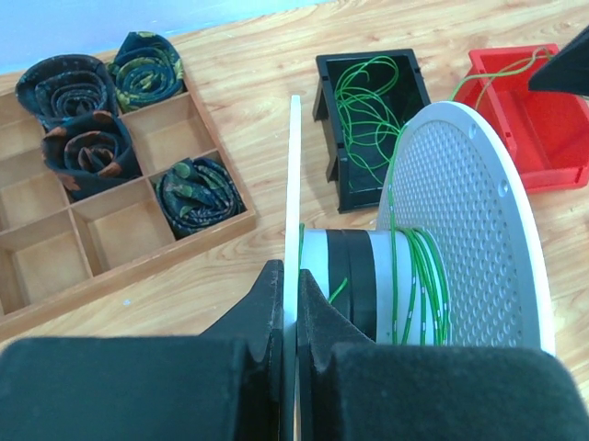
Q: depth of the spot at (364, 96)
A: 527 millimetres from the camera.
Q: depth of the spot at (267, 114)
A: 523 millimetres from the camera.
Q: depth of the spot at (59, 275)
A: 424 millimetres from the camera.
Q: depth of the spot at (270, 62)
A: 555 millimetres from the camera.
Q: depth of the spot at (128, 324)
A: 415 millimetres from the camera.
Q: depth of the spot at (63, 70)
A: 447 millimetres from the camera.
